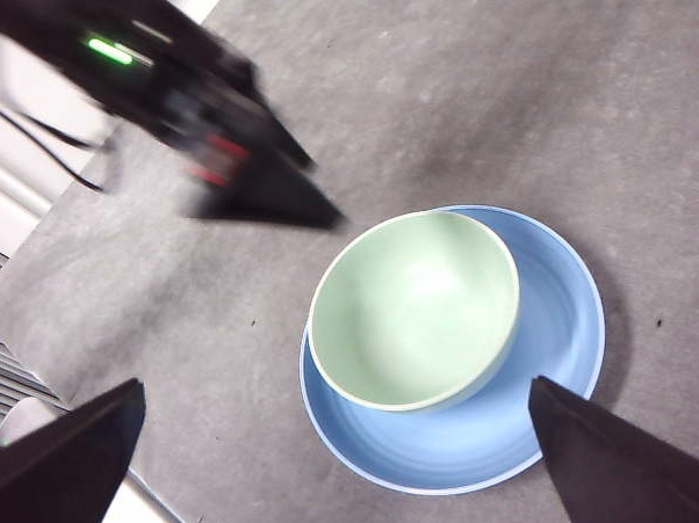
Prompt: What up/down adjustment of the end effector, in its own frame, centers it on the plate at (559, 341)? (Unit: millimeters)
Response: 84 mm down

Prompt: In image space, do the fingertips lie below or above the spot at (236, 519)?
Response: above

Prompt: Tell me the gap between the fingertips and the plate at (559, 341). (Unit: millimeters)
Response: 237 mm

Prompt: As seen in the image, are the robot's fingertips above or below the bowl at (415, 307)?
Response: below

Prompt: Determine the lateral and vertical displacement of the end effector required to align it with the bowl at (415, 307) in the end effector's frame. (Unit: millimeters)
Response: 56 mm right, 89 mm down

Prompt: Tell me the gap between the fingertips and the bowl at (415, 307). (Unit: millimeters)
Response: 257 mm

